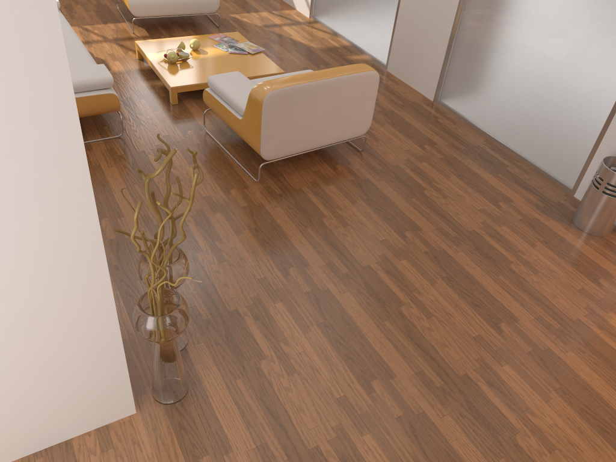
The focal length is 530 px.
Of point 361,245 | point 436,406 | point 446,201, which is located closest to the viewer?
point 436,406

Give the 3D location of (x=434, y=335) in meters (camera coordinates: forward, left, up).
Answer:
(2.63, -0.62, -0.52)

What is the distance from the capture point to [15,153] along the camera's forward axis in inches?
51.3

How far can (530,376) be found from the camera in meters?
2.49

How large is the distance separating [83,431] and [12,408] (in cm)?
34

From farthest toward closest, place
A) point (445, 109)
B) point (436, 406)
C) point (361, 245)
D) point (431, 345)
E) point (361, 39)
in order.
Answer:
point (361, 39)
point (445, 109)
point (361, 245)
point (431, 345)
point (436, 406)

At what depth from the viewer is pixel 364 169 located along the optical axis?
376 cm

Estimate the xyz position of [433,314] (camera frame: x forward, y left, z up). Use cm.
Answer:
(274, -64, -43)

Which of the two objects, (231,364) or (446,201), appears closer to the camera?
(231,364)

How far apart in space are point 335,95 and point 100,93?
155 cm

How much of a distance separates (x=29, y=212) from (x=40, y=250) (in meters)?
0.13

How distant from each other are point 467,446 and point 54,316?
1655 mm

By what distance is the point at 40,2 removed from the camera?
1140mm

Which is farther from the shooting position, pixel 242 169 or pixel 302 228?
pixel 242 169

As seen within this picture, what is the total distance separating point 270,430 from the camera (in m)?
2.16

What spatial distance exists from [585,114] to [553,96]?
0.27 metres

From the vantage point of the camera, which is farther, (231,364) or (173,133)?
(173,133)

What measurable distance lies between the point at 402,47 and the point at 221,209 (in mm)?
2682

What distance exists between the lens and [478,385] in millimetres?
2423

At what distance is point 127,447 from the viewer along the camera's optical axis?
2048 millimetres

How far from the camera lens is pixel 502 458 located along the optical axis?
7.08ft

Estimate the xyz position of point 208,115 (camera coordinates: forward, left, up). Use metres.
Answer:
(4.15, 0.77, 0.90)

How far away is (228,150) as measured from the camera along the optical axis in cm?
379
